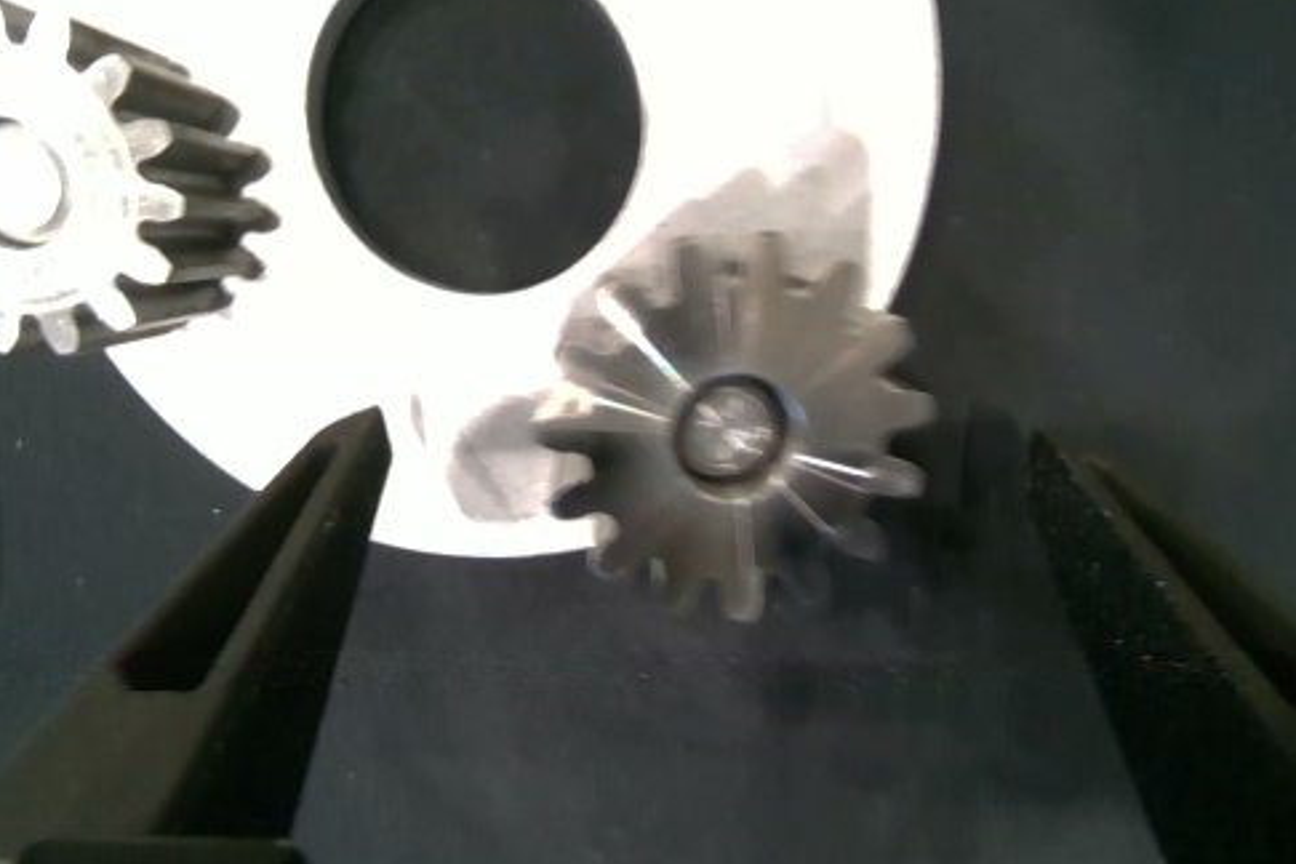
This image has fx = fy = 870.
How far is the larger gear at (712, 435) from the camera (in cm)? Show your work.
True span ≈ 5.0 cm
Opposite edges: (559, 514), (908, 335)
Span in pixels = √((908 − 559)² + (514 − 335)²) = 392 px
Distance from the camera = focal length × true span ÷ span in pixels = 870 × 5.0 ÷ 392 = 11.1 cm
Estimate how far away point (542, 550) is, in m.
0.147
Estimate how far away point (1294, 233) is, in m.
0.147
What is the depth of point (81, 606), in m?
0.156
